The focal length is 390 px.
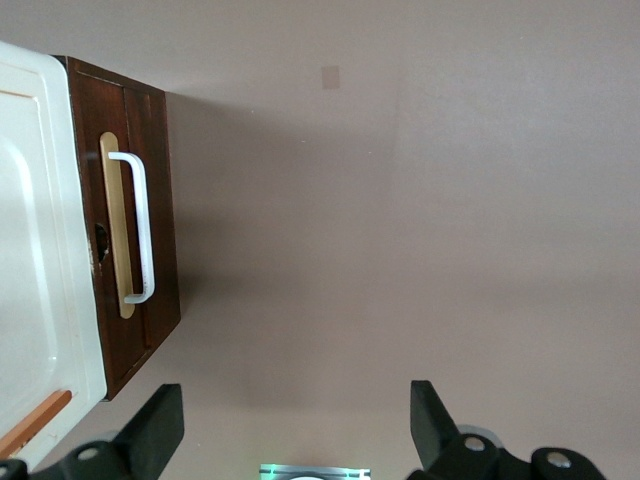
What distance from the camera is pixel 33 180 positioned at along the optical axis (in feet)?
1.013

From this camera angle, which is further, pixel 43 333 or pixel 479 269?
pixel 479 269

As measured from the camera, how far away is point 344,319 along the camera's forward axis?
60.9 cm

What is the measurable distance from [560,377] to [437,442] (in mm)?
638

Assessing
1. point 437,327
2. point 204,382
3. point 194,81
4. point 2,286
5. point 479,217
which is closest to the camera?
point 2,286

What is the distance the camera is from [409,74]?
51.3 centimetres

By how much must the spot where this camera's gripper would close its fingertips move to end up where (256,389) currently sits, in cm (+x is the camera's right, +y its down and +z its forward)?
(-9.9, 18.9, 48.5)

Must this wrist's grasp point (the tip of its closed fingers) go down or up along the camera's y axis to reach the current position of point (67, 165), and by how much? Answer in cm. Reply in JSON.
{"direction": "up", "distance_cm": 12.4}

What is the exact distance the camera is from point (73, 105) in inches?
13.72

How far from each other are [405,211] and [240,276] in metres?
0.267

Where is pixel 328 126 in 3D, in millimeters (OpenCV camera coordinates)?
(8, -164, 534)

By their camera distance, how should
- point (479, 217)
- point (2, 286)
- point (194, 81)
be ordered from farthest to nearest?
point (479, 217) > point (194, 81) > point (2, 286)

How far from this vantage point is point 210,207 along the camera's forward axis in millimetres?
570

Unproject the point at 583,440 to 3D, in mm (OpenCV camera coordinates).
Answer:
(441, 330, 653)

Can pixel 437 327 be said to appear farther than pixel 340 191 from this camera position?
Yes

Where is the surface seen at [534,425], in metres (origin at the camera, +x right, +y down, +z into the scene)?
(0.357, 0.304, 0.649)

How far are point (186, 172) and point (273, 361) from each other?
32.6cm

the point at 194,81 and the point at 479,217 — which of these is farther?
the point at 479,217

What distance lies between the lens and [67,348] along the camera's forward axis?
0.352 meters

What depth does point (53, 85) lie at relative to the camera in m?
0.327

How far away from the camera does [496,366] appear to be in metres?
0.622

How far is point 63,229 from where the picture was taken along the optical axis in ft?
1.124

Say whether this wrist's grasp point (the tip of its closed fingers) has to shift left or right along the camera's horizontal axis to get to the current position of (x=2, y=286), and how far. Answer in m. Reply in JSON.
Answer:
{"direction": "left", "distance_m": 0.223}

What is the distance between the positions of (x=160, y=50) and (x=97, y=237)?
0.281m

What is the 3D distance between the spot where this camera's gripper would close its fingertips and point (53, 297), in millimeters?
278

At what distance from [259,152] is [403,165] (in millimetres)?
203

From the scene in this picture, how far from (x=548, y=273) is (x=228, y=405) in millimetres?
556
